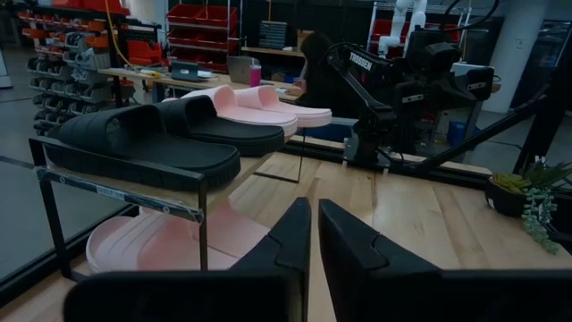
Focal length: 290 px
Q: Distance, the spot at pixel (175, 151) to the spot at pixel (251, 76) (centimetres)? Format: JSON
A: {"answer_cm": 208.0}
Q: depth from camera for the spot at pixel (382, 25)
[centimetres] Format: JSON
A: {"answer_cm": 361.3}
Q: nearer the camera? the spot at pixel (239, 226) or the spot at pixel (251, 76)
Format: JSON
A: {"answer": "spot at pixel (239, 226)"}
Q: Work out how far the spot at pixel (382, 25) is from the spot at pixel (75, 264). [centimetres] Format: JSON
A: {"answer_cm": 401.4}
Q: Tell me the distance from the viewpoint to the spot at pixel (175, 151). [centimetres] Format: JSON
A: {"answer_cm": 30.3}
